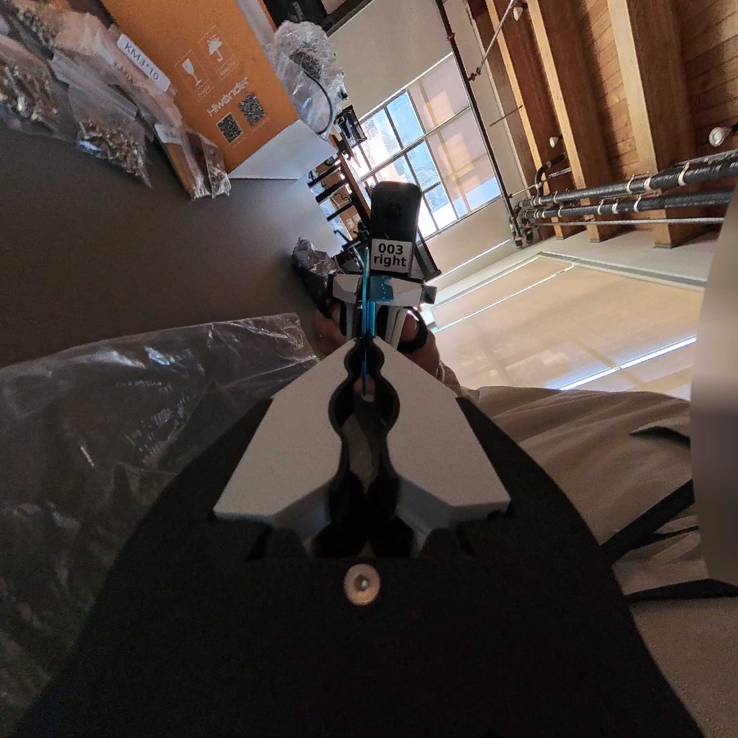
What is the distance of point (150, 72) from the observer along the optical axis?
0.697 feet

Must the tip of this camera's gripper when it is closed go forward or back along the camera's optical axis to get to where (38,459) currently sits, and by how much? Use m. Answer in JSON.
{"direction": "back", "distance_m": 0.060}

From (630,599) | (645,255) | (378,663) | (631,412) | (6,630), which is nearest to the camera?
(378,663)

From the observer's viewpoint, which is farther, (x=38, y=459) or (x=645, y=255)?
(x=645, y=255)

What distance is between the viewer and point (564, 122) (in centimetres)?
376.9

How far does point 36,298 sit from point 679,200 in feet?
12.450

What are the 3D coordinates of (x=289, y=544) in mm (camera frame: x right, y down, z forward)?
(-15, 33, 58)

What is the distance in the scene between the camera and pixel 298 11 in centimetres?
153.5

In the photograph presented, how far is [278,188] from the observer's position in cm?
42.6

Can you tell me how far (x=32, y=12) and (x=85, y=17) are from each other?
26 mm

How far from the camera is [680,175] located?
7.719 feet

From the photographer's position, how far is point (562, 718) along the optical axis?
38 mm

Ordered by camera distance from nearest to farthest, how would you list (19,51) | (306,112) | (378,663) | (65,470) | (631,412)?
(378,663) < (65,470) < (19,51) < (631,412) < (306,112)

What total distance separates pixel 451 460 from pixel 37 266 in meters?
0.161

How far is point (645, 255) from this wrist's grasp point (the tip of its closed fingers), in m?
4.411

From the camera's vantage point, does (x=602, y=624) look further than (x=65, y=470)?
No

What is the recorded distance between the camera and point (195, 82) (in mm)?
246

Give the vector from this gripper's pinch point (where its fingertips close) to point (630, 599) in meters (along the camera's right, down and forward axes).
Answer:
(0.159, 0.154, 0.035)

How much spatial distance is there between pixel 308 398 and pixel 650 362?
2856mm

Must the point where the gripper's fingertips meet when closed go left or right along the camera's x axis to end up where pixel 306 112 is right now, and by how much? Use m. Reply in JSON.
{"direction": "left", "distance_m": 0.085}

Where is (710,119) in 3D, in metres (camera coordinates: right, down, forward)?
(2.813, -2.055, 2.553)

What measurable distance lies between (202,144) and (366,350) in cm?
23.2

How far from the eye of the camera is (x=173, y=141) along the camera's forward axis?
21.3 centimetres

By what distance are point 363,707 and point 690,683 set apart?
232mm

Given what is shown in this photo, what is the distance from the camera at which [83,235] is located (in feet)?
0.451

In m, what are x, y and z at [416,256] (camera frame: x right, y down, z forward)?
(0.326, -0.768, 2.108)

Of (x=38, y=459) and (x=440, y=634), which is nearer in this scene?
(x=440, y=634)
